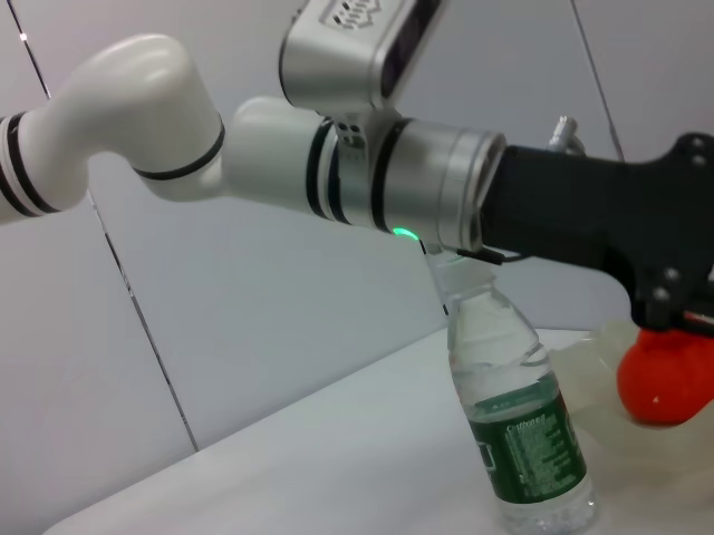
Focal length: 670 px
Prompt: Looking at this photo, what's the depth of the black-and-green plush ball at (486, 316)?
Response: Not found.

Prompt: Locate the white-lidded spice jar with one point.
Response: Not visible.

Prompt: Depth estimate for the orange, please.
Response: About 48.4 cm.

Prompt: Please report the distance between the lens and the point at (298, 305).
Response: About 92.8 cm.

